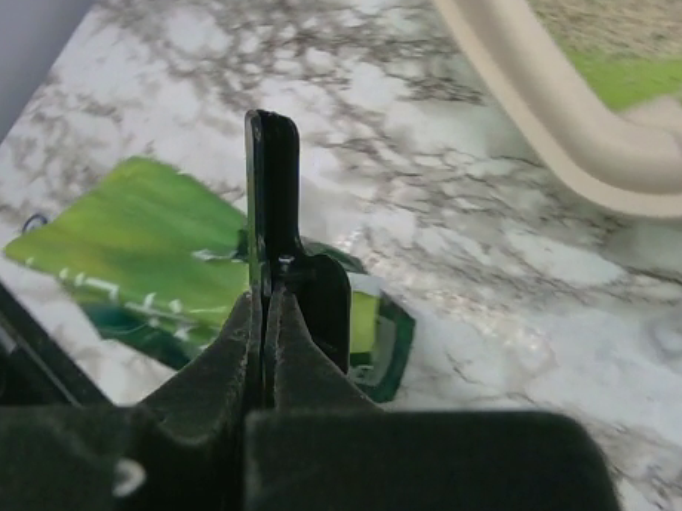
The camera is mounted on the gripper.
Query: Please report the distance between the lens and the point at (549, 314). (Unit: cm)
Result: Somewhere near 39.4cm.
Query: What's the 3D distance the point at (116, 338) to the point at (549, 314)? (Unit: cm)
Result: Best guess: 28.5cm.
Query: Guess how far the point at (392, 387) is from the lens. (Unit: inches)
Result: 16.2in or so.
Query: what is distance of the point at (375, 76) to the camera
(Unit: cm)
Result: The depth is 50.7cm.
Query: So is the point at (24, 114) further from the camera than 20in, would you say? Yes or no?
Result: yes
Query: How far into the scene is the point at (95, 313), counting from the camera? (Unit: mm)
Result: It's roughly 363mm from the lens.
